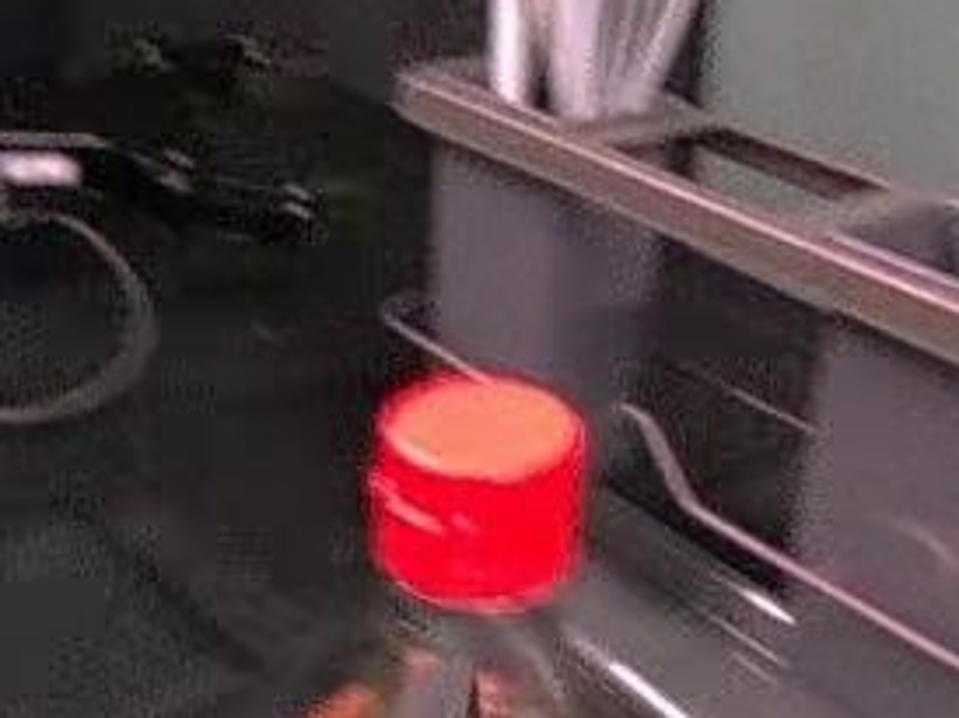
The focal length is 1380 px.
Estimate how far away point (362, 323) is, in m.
0.610
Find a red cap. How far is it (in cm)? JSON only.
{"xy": [481, 460], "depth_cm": 19.3}
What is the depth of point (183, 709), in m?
0.387
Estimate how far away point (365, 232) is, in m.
0.707
